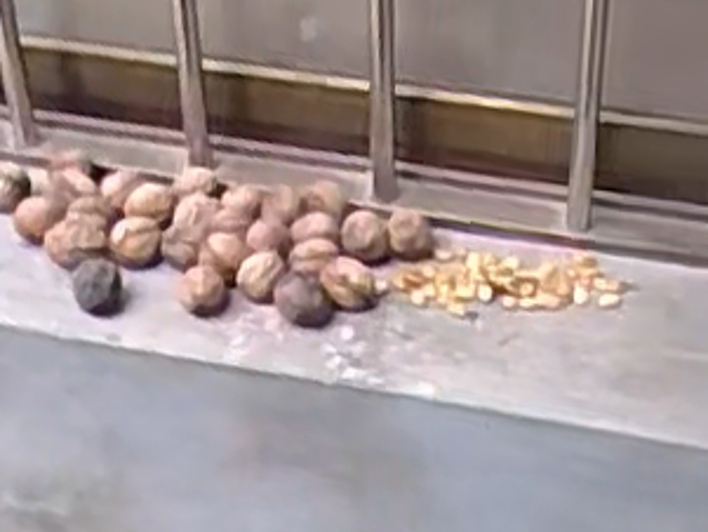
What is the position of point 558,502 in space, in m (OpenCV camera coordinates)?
(0.123, 0.143, 0.840)

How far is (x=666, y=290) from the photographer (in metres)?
0.932

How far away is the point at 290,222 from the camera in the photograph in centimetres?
96.1

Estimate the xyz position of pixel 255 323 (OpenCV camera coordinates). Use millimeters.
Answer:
(-63, 37, 915)

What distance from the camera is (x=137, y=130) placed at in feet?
3.448

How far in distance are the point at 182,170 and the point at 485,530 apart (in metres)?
0.338

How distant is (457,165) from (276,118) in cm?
14.0

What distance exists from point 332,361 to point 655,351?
202 mm

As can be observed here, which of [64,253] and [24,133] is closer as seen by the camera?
[64,253]

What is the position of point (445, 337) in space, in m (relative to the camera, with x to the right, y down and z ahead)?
(0.058, 0.045, 0.890)

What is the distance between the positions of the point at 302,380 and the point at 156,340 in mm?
112

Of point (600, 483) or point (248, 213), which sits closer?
point (600, 483)

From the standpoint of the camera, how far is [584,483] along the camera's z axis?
825mm

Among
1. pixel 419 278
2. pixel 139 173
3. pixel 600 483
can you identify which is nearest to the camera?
pixel 600 483

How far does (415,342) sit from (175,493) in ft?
0.650

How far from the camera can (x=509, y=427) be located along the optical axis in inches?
32.83

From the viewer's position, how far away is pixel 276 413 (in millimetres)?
874

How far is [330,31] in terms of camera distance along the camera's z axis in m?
1.028

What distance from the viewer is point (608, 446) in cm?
81.0

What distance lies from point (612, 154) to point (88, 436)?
42.0cm

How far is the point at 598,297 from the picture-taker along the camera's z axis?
3.016 ft

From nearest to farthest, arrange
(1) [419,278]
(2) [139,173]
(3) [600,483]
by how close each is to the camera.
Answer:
1. (3) [600,483]
2. (1) [419,278]
3. (2) [139,173]

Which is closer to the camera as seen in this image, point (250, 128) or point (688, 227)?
point (688, 227)
